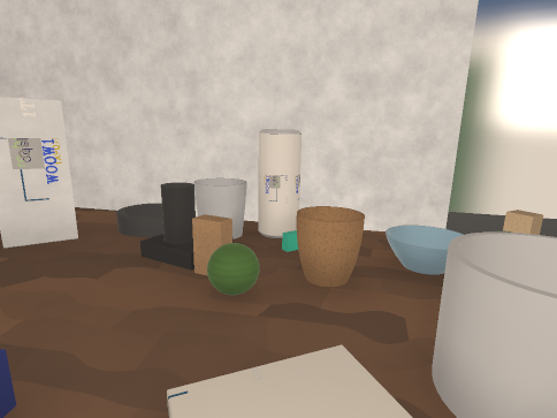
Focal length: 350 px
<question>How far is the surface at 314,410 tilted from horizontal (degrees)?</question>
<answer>0 deg</answer>
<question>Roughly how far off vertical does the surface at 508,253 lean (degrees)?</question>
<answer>0 deg</answer>
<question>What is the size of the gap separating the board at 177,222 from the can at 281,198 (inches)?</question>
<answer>2.4 inches</answer>
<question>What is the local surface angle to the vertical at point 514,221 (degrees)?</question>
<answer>0 deg</answer>
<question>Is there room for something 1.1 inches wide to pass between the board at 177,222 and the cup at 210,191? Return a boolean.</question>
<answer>False</answer>
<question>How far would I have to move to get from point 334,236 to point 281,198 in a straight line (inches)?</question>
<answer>6.0 inches</answer>
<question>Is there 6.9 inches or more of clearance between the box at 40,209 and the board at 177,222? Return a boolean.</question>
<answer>False</answer>
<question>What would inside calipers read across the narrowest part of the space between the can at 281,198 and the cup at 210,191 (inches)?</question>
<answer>0.6 inches</answer>
